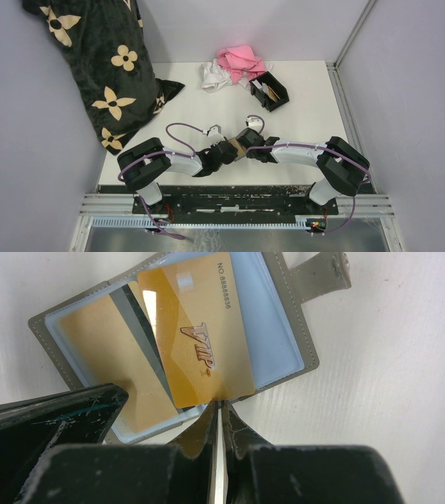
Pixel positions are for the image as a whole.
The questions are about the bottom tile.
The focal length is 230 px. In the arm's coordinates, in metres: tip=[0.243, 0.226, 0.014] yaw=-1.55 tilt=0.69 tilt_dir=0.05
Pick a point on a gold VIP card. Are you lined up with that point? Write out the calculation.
Gold VIP card: pixel (199, 346)
Going straight down, the gripper lands at: (219, 400)
Offset right in the picture ≈ -0.011 m
Offset up in the picture ≈ 0.037 m
Picture right, in the arm's axes = (cos(yaw), sin(yaw)) = (cos(-1.55), sin(-1.55)) = (0.021, -1.000)
Picture up, in the arm's axes = (-sin(yaw), cos(yaw)) = (1.000, 0.021)
Move = offset right × picture right + offset up × picture up = -0.011 × (0.021, -1.000) + 0.037 × (1.000, 0.021) = (0.037, 0.012) m
Target = tip + move = (0.243, 0.226) + (0.037, 0.012) = (0.280, 0.238) m
Length of the move = √(0.037² + 0.012²) = 0.039 m
Lined up (within 0.02 m)? 0.039 ≥ 0.02, so no
